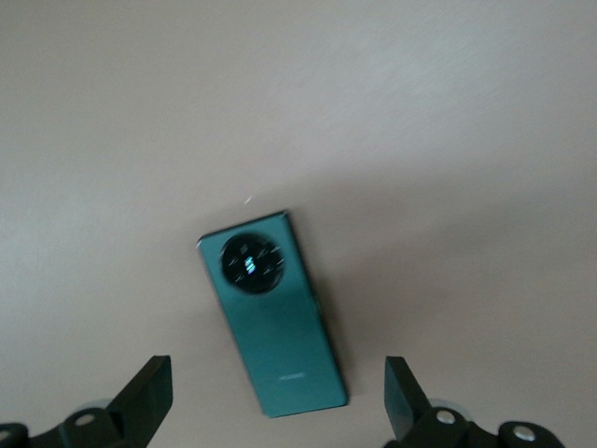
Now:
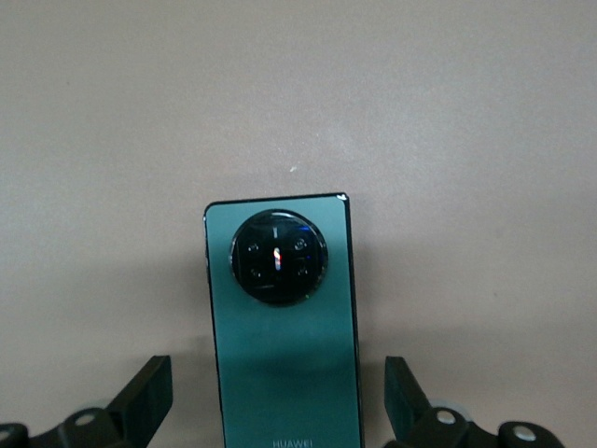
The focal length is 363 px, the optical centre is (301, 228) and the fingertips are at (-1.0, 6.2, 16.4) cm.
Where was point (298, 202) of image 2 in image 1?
[256, 224]
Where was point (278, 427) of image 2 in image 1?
[280, 368]
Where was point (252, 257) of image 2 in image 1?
[234, 266]
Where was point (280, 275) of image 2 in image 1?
[255, 275]
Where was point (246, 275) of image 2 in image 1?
[233, 278]
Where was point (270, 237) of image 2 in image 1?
[243, 250]
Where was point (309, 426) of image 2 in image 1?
[299, 364]
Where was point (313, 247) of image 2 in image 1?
[272, 252]
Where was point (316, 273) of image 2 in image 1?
[278, 268]
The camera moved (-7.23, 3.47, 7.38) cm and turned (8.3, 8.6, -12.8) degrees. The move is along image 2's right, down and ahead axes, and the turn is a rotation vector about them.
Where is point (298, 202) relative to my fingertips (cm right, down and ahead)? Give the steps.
Same point in image 1: (256, 224)
Lens distortion: small
Without the rotation = (256, 224) rotated by (-8.3, -8.6, 12.8) degrees = (195, 261)
Shift in x = 195 − 298 = -103 px
Pixels from centre = 195 − 301 = -106 px
Depth = (focal length × move right − pixels from centre × move ahead) / shift = (363 × (-7.23) − (-106) × 7.38) / (-103) = (-2624.49 − (-782.28)) / (-103) = -1842.21 / (-103) = 17.9 cm
Right of the camera = (x − centre x) × depth / focal length = (298 − 301) × 17.9 / 363 = -0.1 cm
Down from the camera = (y − centre y) × depth / focal length = (202 − 228) × 17.9 / 363 = -1.3 cm
Offset = (right, down, depth) − fingertips = (-0.1, -1.3, 17.9) − (-1.0, 6.2, 16.4) = (0.9, -7.5, 1.5) cm
Would the fingertips close on that exact spot? no
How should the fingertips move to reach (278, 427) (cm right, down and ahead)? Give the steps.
Same point in image 1: (280, 368)
Lens distortion: small
Without the rotation = (280, 368) rotated by (-8.3, -8.6, 12.8) degrees = (181, 421)
Shift in x = 181 − 278 = -97 px
Pixels from centre = 181 − 301 = -120 px
Depth = (focal length × move right − pixels from centre × move ahead) / shift = (363 × (-7.23) − (-120) × 7.38) / (-97) = (-2624.49 − (-885.6)) / (-97) = -1738.89 / (-97) = 17.9 cm
Right of the camera = (x − centre x) × depth / focal length = (278 − 301) × 17.9 / 363 = -1.1 cm
Down from the camera = (y − centre y) × depth / focal length = (427 − 228) × 17.9 / 363 = 9.8 cm
Offset = (right, down, depth) − fingertips = (-1.1, 9.8, 17.9) − (-1.0, 6.2, 16.4) = (-0.1, 3.6, 1.5) cm
Would the fingertips close on that exact spot? no
